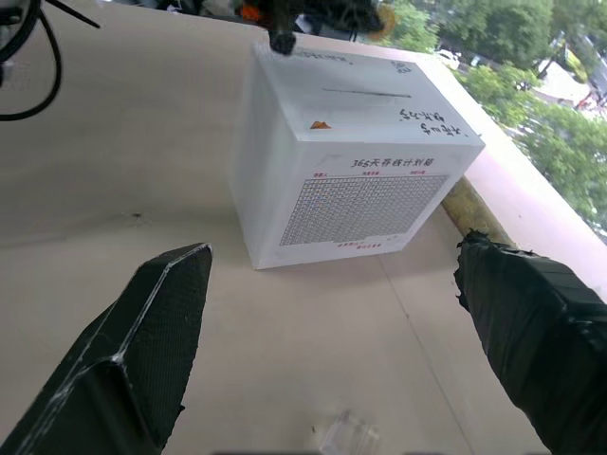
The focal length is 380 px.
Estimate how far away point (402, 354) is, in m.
0.313
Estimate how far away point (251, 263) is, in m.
0.319
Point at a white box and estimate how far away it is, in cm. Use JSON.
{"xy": [348, 190], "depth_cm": 29.3}
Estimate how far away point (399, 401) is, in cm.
28.3
